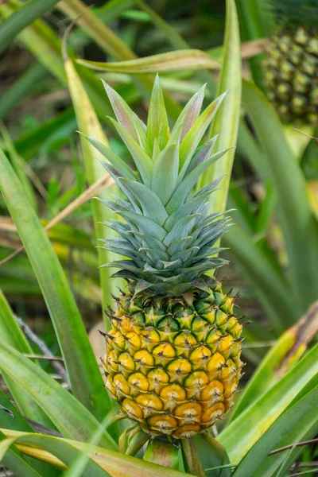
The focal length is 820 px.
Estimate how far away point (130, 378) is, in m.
0.708
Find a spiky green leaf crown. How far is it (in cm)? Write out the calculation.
Location: (164, 196)
Edge pixels: (158, 79), (168, 293)
Size in pixels = sqrt((168 - 158)**2 + (293 - 79)**2) = 214 px
True size ~ 18.5 cm
Distance from the camera = focal length * true size / size in pixels = 820 * 18.5 / 214 = 70.9 cm
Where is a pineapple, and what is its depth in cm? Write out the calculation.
Location: (167, 275)
Edge pixels: (157, 78), (176, 437)
Size in pixels = sqrt((176 - 157)**2 + (437 - 78)**2) = 360 px
True size ~ 31.0 cm
Distance from the camera = focal length * true size / size in pixels = 820 * 31.0 / 360 = 70.6 cm
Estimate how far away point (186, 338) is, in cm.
69.3
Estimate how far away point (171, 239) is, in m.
0.708
